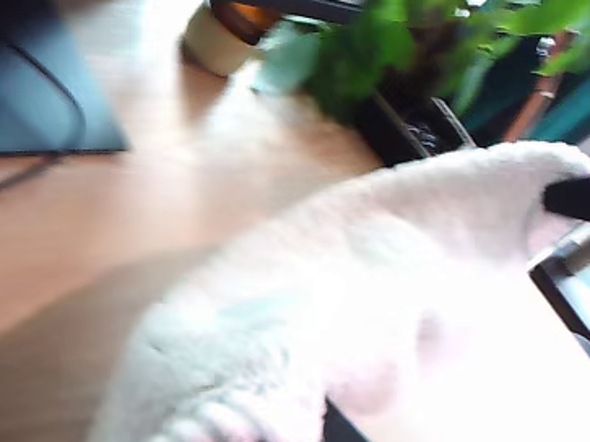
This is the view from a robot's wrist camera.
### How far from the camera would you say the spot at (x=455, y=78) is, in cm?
around 71.0 centimeters

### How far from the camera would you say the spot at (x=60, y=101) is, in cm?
around 47.3 centimeters

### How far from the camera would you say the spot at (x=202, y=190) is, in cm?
around 52.3 centimeters

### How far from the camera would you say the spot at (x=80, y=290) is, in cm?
around 39.8 centimeters

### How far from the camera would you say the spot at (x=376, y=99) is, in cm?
around 71.1 centimeters

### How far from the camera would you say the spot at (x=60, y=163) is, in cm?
around 44.8 centimeters

